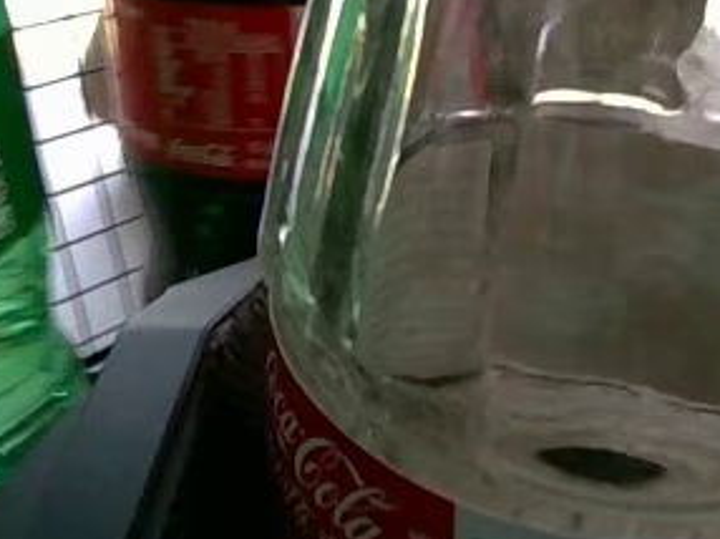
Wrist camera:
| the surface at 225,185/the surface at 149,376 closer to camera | The surface at 149,376 |
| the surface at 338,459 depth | 2.5 in |
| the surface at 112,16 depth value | 6.8 in |
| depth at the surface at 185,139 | 6.9 in |
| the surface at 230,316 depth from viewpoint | 3.0 in |
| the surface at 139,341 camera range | 3.0 in |
